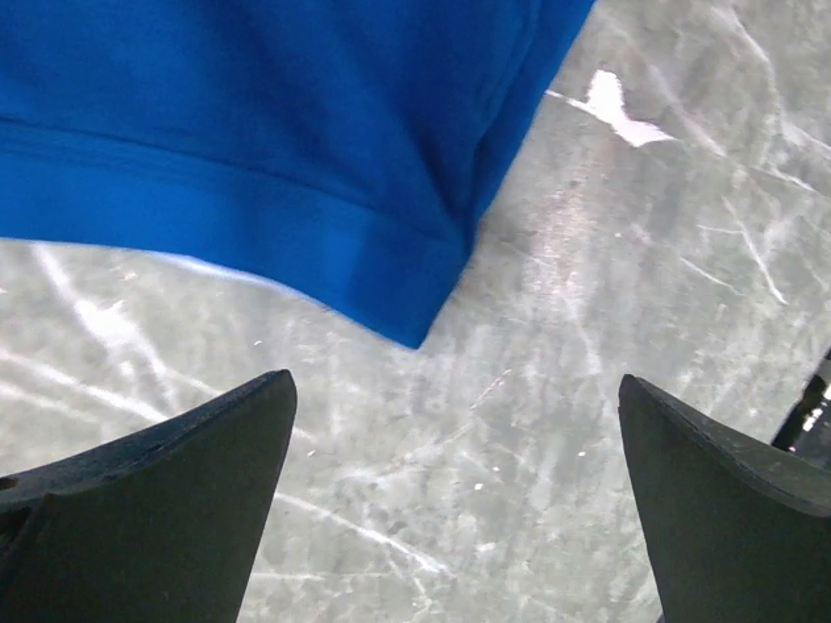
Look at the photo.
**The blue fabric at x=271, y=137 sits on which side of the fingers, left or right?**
left

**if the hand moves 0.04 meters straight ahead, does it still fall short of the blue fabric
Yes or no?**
yes

